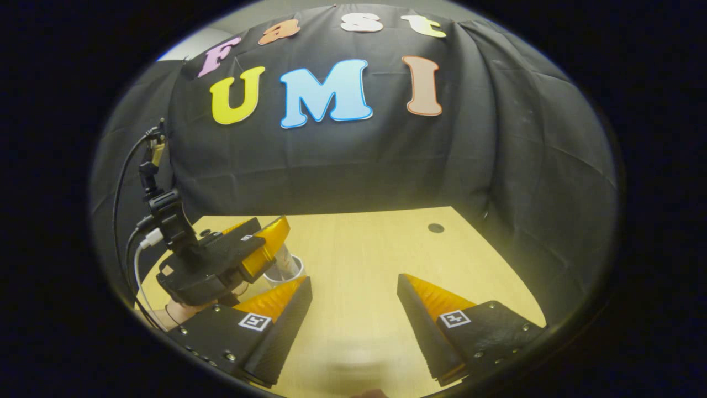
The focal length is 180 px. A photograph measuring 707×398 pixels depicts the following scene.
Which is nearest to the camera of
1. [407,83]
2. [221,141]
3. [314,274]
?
[314,274]

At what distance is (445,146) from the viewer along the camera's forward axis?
58.0cm

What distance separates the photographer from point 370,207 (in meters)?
0.703

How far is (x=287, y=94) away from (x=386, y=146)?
1.515 ft

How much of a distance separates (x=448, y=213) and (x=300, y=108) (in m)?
0.711

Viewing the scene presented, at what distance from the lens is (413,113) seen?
0.534m

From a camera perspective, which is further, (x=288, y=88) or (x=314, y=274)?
(x=288, y=88)

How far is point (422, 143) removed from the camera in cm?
58.5

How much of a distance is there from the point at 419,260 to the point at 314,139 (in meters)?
0.568

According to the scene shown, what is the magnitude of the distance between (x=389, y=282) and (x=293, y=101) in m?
0.741

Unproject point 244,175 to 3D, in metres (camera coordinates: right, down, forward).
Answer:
(-0.491, -0.143, 0.670)

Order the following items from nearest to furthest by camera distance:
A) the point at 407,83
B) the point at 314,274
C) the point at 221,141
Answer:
the point at 314,274, the point at 407,83, the point at 221,141

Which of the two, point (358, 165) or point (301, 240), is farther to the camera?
point (358, 165)

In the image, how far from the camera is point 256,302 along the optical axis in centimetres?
8.8

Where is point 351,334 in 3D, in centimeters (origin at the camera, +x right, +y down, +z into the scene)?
(-0.5, 24.2, 21.3)

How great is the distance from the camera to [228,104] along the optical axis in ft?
1.754

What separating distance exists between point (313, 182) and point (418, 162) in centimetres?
41.2

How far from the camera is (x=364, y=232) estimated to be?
1.682 ft

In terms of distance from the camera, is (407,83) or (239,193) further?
(239,193)

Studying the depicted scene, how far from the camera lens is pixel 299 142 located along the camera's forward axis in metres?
0.614

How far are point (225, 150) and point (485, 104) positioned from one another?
1160 mm

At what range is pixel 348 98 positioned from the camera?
53.3 centimetres

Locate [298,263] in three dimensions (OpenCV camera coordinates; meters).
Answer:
(-0.102, 0.123, 0.296)
